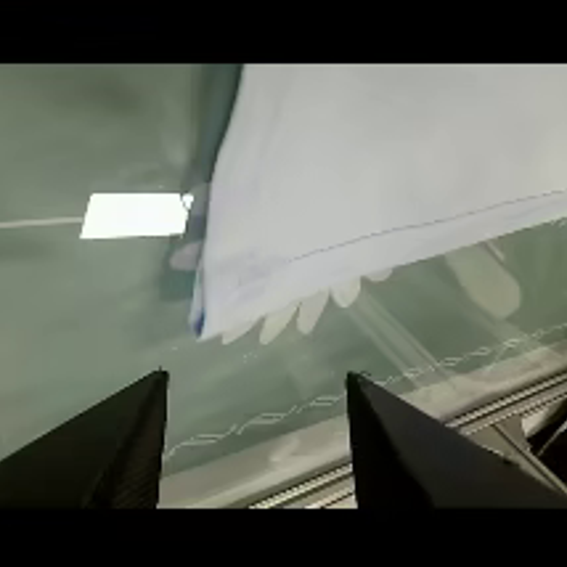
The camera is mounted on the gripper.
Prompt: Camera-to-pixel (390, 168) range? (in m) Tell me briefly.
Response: The distance from the camera to pixel (390, 168) is 0.23 m.

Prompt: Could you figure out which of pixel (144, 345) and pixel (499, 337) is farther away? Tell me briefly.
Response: As for pixel (144, 345) and pixel (499, 337), the farther away is pixel (499, 337).

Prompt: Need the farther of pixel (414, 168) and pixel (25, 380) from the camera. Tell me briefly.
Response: Between pixel (25, 380) and pixel (414, 168), the one that lies farther from the camera is pixel (414, 168).

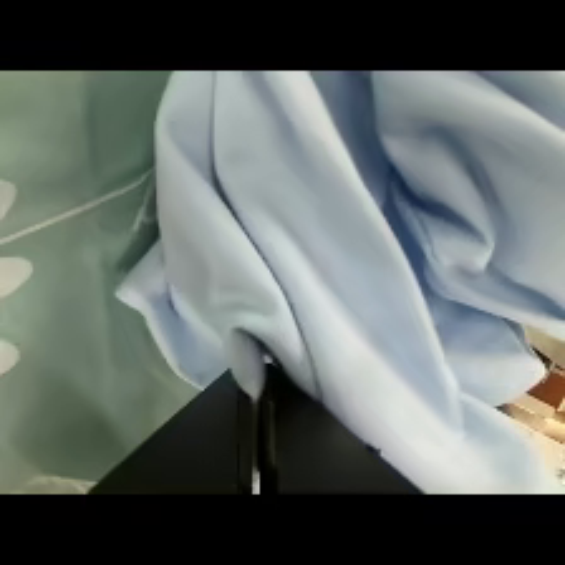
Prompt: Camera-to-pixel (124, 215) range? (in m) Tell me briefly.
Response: The distance from the camera to pixel (124, 215) is 0.17 m.

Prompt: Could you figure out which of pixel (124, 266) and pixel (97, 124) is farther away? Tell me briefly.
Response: As for pixel (124, 266) and pixel (97, 124), the farther away is pixel (124, 266).

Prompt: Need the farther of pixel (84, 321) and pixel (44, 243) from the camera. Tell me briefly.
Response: Between pixel (44, 243) and pixel (84, 321), the one that lies farther from the camera is pixel (84, 321).

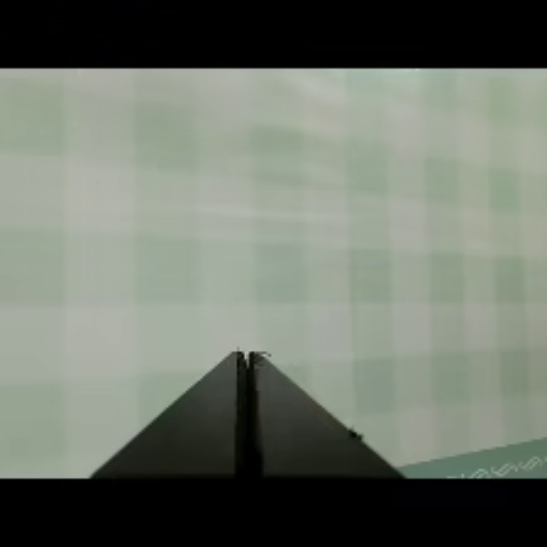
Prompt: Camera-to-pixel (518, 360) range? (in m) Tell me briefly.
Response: The distance from the camera to pixel (518, 360) is 0.49 m.

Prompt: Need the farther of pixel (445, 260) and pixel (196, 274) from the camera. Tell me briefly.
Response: Between pixel (196, 274) and pixel (445, 260), the one that lies farther from the camera is pixel (445, 260).

